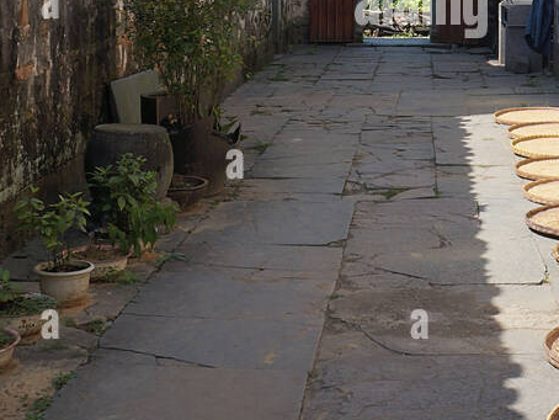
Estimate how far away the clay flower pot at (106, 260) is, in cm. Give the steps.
Edge pixels: (79, 260), (131, 260)
Actual size ~ 26.4 cm
Size in the image = 131 - 79 = 52 px
Focal length ~ 1210 px
Depth = focal length * actual size / size in the image = 1210 * 26.4 / 52 = 614.3 cm
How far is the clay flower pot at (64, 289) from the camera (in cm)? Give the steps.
Edge pixels: (35, 273), (93, 273)
Actual size ~ 26.3 cm
Size in the image = 93 - 35 = 58 px
Depth = focal length * actual size / size in the image = 1210 * 26.3 / 58 = 548.7 cm
